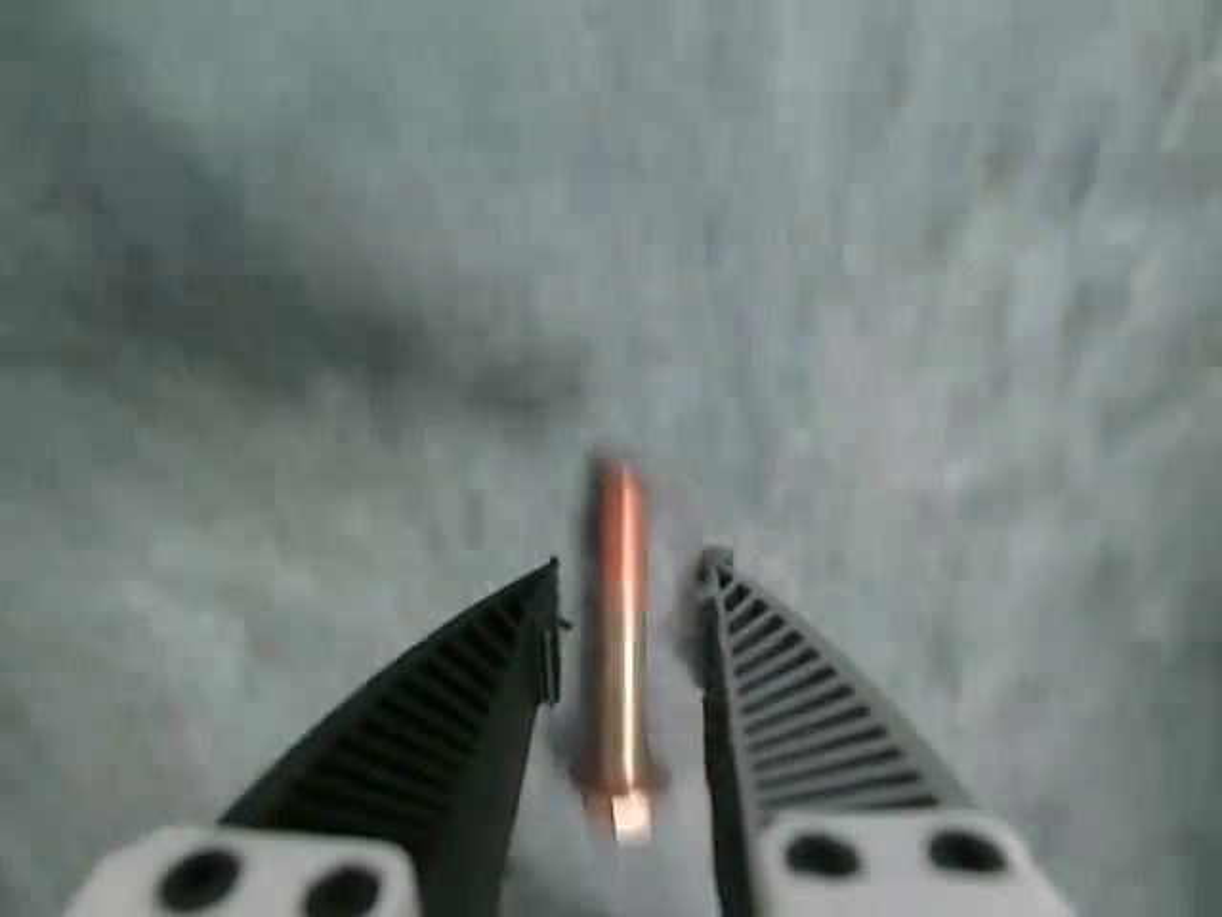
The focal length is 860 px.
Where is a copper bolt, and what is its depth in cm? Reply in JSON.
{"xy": [617, 772], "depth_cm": 17.7}
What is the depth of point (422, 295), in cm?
16.5
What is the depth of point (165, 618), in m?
0.181
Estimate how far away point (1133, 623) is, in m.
0.171
